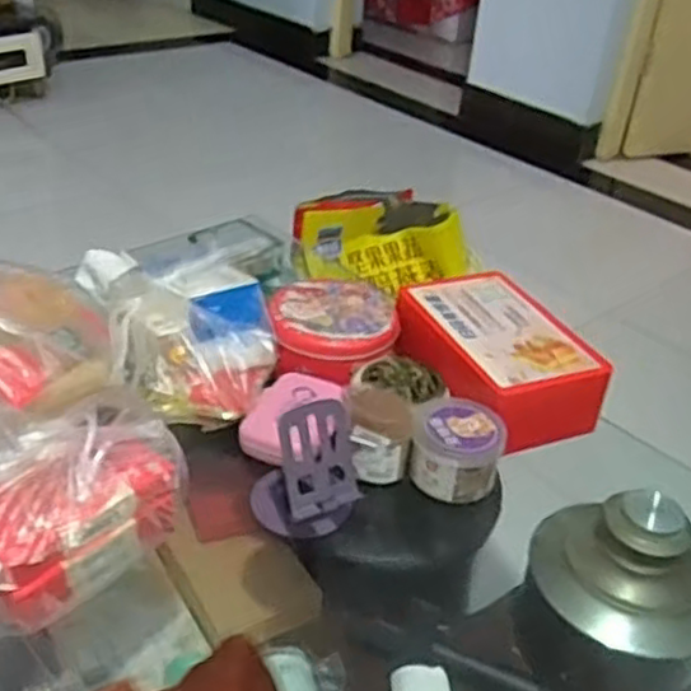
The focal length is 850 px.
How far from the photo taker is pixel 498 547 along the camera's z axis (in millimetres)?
1434

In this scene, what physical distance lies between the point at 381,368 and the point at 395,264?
0.57 m

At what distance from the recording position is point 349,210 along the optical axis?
1275 millimetres

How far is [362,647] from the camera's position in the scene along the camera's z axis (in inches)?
31.75

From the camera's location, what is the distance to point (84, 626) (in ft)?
2.59

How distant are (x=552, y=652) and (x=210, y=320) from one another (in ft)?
1.48

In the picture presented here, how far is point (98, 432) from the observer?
0.62 meters

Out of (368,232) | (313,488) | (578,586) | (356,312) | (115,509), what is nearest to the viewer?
(115,509)

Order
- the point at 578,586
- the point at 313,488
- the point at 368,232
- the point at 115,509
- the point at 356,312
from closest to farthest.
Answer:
1. the point at 115,509
2. the point at 313,488
3. the point at 578,586
4. the point at 356,312
5. the point at 368,232

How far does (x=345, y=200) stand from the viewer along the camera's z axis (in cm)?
131.0

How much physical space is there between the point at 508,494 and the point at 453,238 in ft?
1.51

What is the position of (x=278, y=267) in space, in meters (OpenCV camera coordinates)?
(-0.083, -0.096, 1.045)

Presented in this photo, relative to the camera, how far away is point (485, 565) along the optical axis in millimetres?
1419

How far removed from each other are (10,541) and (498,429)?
396mm

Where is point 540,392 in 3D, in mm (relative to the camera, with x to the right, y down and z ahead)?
(173, 42, 758)

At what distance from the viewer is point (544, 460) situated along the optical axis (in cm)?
146.6

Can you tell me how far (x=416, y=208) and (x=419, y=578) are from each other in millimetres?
664

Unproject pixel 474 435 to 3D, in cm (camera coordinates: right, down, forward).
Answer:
(10.9, 7.7, 72.3)

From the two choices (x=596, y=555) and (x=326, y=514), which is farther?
(x=596, y=555)

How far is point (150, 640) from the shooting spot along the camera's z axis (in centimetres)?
79.1

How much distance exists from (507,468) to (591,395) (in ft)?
2.31

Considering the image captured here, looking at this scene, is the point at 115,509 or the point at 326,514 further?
the point at 326,514

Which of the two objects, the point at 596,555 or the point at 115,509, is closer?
the point at 115,509
